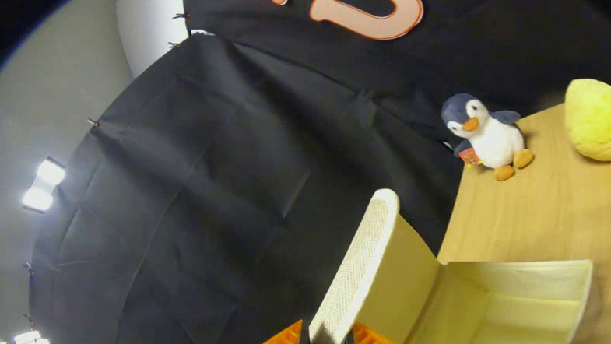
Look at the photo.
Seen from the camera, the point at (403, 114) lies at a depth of 0.872 metres.
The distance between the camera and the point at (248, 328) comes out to 0.645 metres.
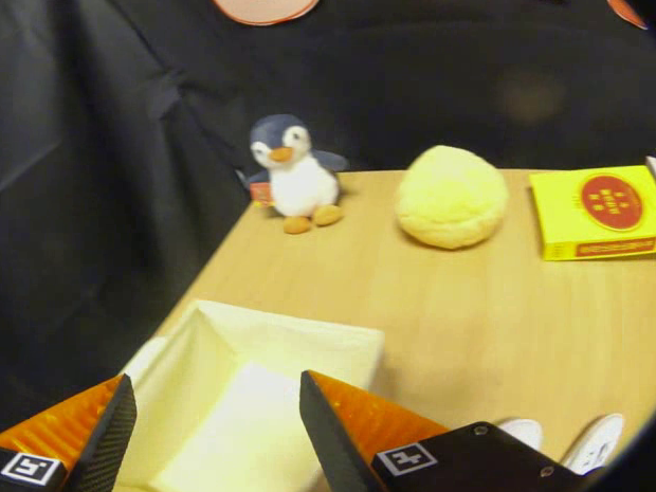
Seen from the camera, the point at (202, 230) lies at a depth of 1.001 metres.
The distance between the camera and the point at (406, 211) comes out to 0.475 metres.
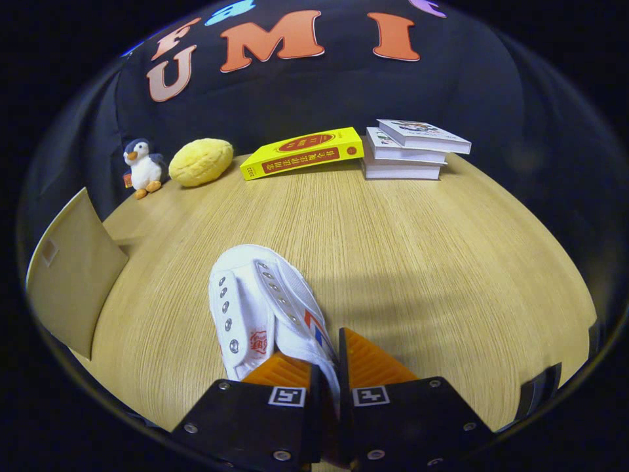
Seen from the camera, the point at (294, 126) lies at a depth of 0.610 metres.
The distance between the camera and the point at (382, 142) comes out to 0.367 metres.
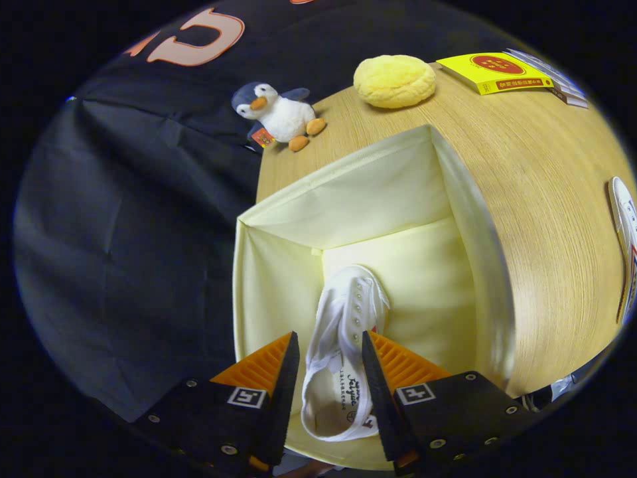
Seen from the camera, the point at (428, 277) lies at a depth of 0.232 metres.
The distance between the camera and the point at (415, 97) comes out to 0.269 metres.
